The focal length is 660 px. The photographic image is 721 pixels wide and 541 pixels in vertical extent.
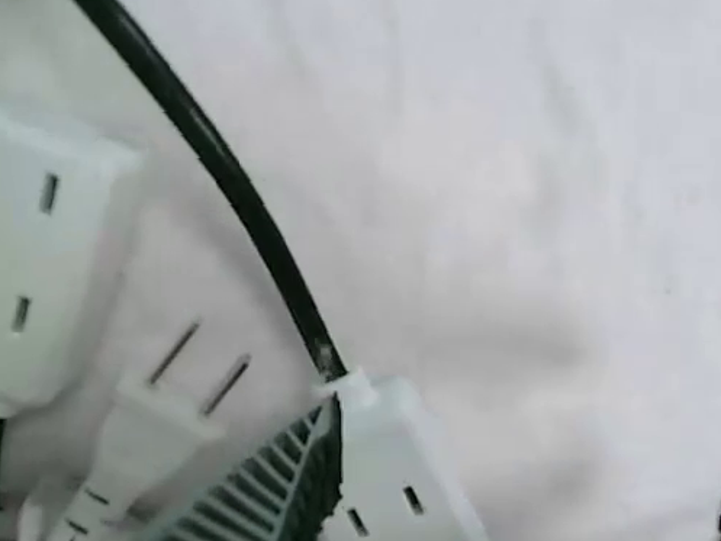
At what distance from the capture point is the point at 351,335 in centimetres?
12.3

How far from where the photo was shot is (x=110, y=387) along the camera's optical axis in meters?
0.130

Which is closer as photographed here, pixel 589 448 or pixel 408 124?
pixel 408 124

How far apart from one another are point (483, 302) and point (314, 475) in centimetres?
4.2

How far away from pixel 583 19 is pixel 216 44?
0.057 m

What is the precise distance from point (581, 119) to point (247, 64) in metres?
0.054

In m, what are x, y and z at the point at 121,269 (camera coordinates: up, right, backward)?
(0.000, -0.044, -0.122)

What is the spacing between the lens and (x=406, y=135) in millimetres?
109

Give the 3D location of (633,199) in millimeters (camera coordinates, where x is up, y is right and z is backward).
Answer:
(12, 46, -111)

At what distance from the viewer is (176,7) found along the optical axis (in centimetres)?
10.4

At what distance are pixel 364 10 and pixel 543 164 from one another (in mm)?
38

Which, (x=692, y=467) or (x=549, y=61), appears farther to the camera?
(x=692, y=467)

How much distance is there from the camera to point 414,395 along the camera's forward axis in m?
0.126

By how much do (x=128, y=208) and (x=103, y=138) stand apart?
0.040ft

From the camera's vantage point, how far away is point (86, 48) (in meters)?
0.109

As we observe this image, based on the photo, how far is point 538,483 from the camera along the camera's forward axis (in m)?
0.134

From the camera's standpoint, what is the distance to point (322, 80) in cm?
10.6

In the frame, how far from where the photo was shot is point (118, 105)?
11.2 cm

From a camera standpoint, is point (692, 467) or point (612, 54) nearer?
point (612, 54)

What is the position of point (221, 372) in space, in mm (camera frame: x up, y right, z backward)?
(-20, -27, -126)

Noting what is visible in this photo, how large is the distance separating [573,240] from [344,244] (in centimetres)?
4.0
